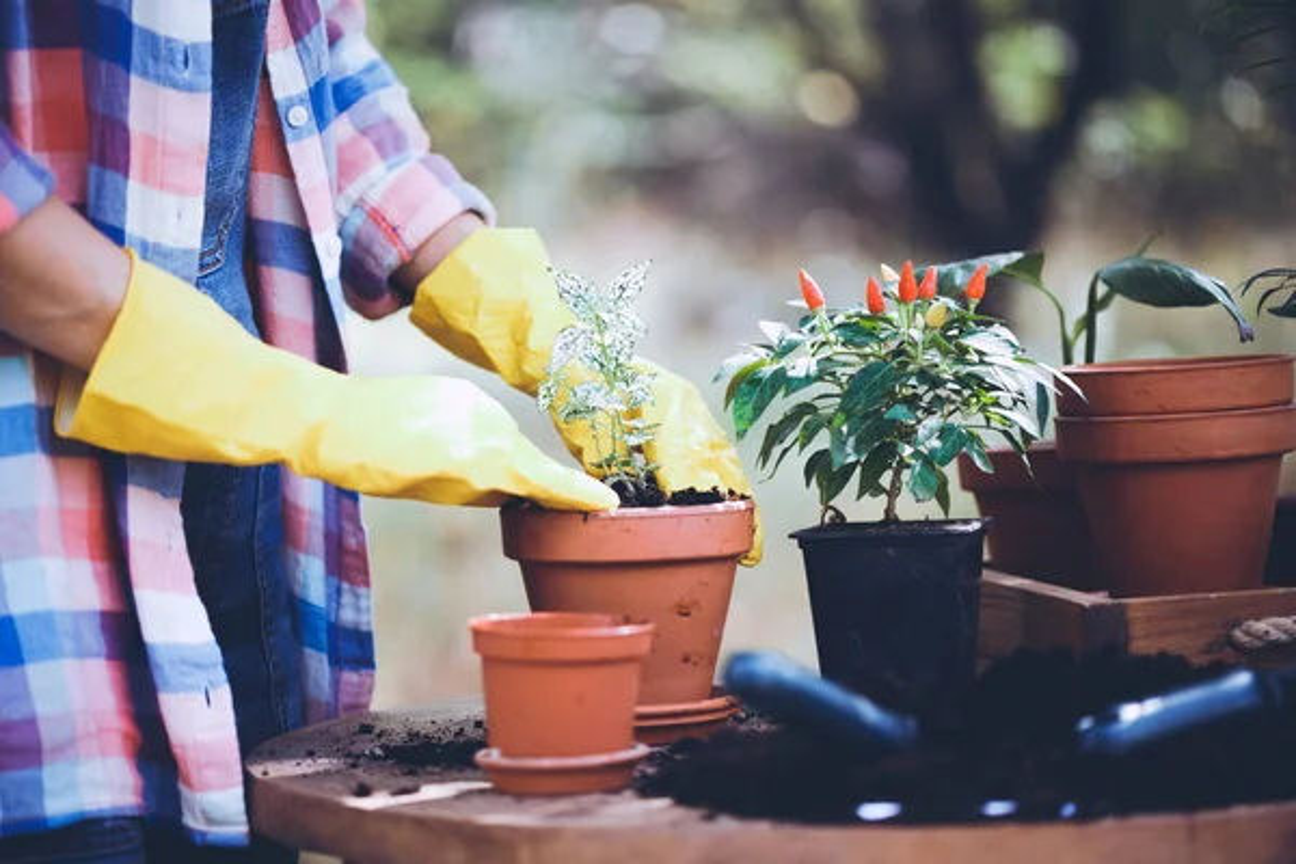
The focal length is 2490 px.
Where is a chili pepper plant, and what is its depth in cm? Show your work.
Location: (891, 448)
Endpoints: (886, 275), (903, 707)
Apparent size = √((903 − 886)² + (707 − 275)²) = 432 px
Real size ≈ 25.4 cm
Distance from the camera = focal length × real size / apparent size = 2490 × 25.4 / 432 = 146.4 cm
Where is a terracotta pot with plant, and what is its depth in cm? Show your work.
Location: (644, 528)
Endpoints: (567, 273), (687, 731)
Apparent size = √((687 − 567)² + (731 − 273)²) = 473 px
Real size ≈ 27.1 cm
Distance from the camera = focal length × real size / apparent size = 2490 × 27.1 / 473 = 142.7 cm
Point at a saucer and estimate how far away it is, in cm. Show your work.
Location: (560, 772)
Endpoints: (482, 770), (633, 770)
Apparent size = 633 − 482 = 151 px
Real size ≈ 7.7 cm
Distance from the camera = focal length × real size / apparent size = 2490 × 7.7 / 151 = 127.0 cm
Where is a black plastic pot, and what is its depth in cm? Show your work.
Location: (897, 608)
Endpoints: (862, 523), (938, 709)
Apparent size = √((938 − 862)² + (709 − 523)²) = 201 px
Real size ≈ 11.4 cm
Distance from the camera = focal length × real size / apparent size = 2490 × 11.4 / 201 = 141.2 cm
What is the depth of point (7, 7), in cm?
139.5
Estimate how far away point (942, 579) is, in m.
1.418
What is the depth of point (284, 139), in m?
1.572
